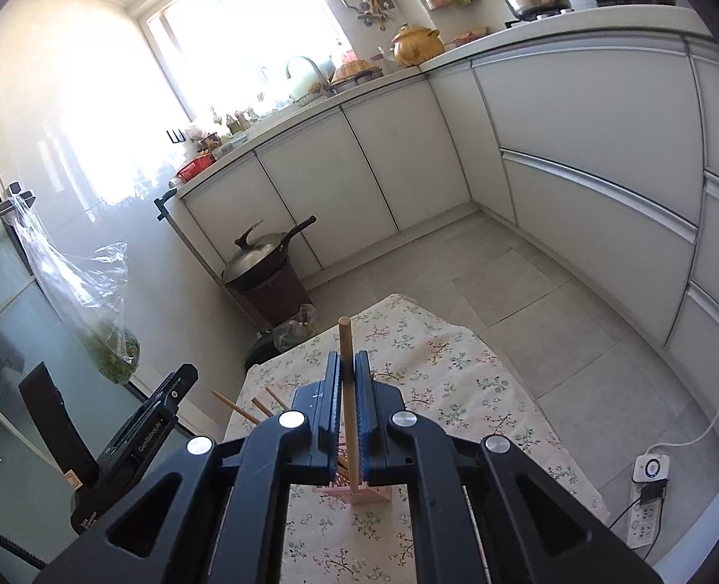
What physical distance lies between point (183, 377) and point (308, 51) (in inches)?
74.15

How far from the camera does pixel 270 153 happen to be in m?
1.096

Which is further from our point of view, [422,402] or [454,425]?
[422,402]

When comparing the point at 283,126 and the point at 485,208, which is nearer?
the point at 283,126

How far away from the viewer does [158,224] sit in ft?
2.972

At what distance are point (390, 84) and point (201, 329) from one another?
3.973 ft

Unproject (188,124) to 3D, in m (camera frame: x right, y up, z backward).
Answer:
(-1.043, 1.035, -1.391)

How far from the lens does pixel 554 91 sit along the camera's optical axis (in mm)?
447

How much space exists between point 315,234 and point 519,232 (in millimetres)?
893

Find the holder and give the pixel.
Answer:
[353, 494]

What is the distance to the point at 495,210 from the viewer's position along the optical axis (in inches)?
44.94

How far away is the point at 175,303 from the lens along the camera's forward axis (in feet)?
2.810

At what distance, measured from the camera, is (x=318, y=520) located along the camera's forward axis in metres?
0.365

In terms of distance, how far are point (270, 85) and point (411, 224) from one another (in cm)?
117.8

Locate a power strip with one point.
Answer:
(643, 522)

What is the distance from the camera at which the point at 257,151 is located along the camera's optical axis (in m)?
1.082

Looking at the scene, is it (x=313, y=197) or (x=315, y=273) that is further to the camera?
(x=315, y=273)

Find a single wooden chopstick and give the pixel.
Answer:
(349, 404)

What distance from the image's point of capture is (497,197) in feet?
3.510

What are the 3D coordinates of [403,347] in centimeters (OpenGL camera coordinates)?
(8.8, -11.1, -57.8)
